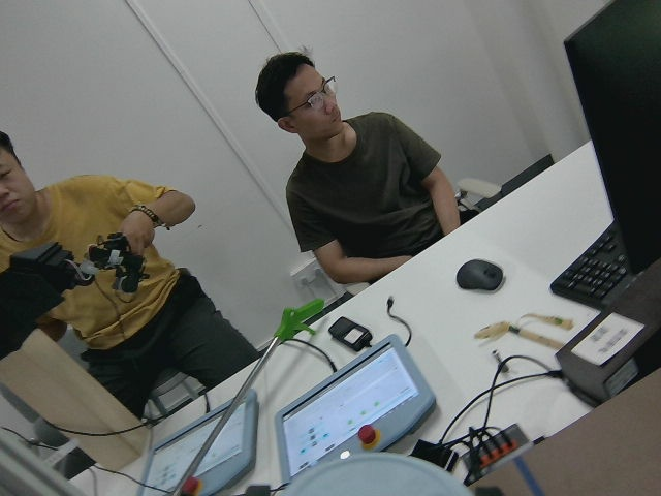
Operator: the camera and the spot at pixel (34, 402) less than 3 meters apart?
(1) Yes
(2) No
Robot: (1) Yes
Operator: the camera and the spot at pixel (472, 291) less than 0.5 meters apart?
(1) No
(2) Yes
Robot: (1) No
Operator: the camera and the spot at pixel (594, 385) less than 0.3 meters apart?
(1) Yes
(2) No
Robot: (2) No
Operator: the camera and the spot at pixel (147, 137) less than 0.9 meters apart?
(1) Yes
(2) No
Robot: (2) No
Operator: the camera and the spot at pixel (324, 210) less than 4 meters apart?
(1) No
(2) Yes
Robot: (2) Yes
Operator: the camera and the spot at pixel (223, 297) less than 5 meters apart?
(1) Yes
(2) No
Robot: (1) Yes
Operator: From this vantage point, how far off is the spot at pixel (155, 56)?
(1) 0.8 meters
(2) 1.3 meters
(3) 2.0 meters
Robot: (3) 2.0 meters
